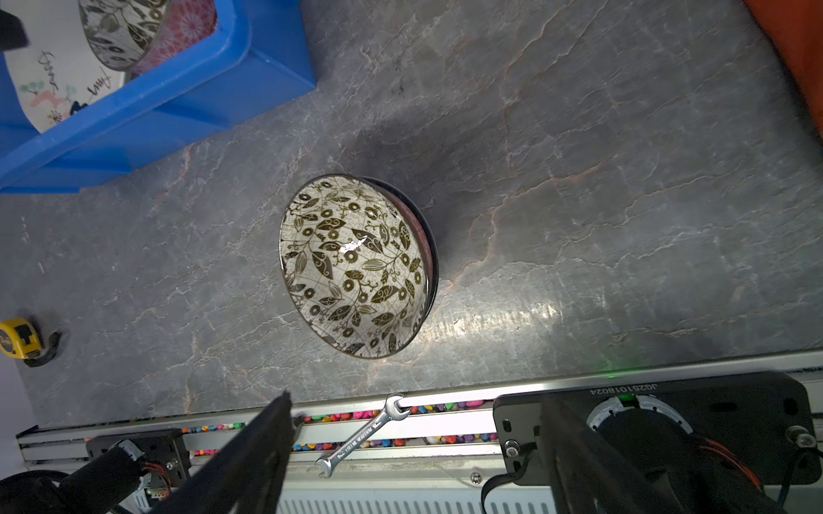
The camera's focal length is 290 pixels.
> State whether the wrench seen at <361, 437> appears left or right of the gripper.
Left
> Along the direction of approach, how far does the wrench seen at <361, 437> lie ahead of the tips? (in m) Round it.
0.12 metres
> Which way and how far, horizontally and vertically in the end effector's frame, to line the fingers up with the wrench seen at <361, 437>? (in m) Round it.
0.05 metres to the left; 0.20 metres down
